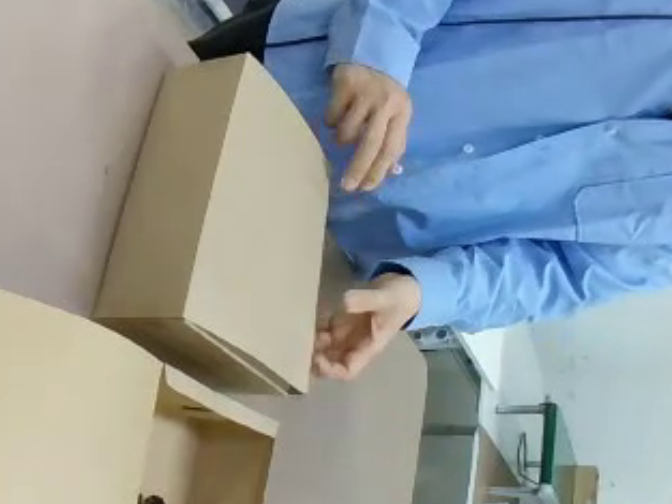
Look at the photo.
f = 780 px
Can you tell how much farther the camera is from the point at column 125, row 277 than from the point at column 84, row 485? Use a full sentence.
Along the optical axis, the point at column 125, row 277 is offset behind the point at column 84, row 485 by 5.4in.
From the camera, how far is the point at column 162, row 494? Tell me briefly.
The depth of the point at column 162, row 494 is 25.3in.
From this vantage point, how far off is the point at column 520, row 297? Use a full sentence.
The scene depth at the point at column 520, row 297 is 35.4in.
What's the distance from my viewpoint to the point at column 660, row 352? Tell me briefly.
The point at column 660, row 352 sits 137.5in from the camera.
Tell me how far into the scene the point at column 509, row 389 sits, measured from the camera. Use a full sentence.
From the viewpoint of this photo, the point at column 509, row 389 is 90.1in away.
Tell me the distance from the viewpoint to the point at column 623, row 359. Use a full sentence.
The point at column 623, row 359 appears at a camera distance of 142.0in.
